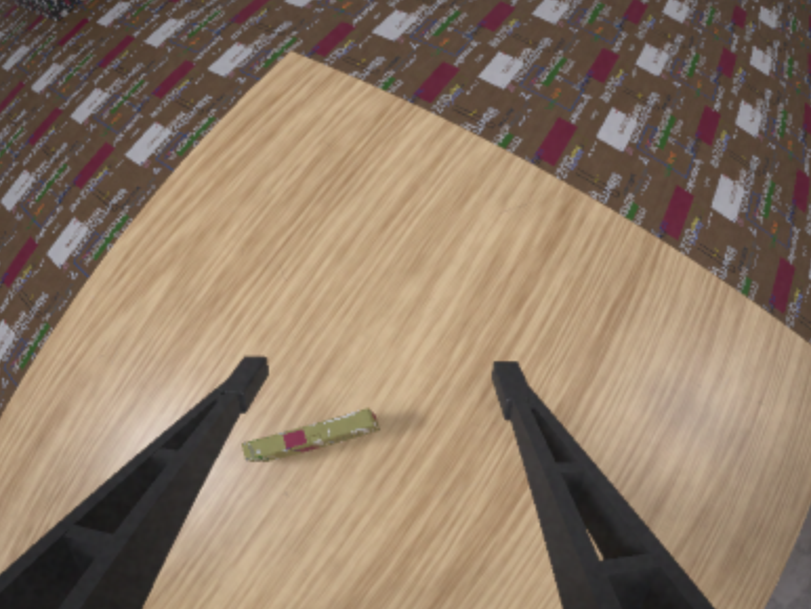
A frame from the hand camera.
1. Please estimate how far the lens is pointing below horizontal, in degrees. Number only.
72
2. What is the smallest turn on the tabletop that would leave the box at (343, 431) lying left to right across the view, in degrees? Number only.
17
